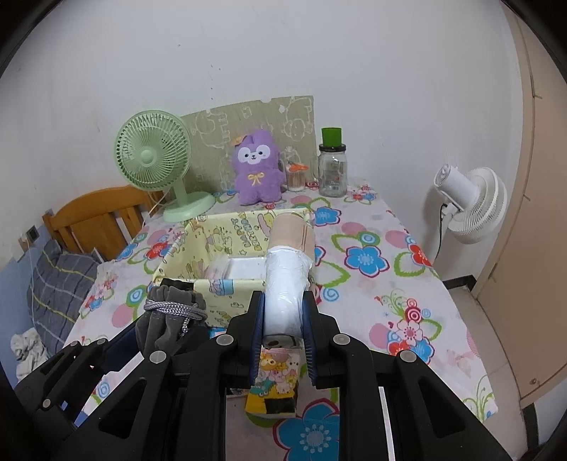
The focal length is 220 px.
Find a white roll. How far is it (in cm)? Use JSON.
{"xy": [288, 266], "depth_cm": 12.9}
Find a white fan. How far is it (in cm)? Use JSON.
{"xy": [465, 189], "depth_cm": 50.1}
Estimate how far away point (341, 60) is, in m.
0.47
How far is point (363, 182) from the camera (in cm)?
65.9
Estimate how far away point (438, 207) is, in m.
0.74
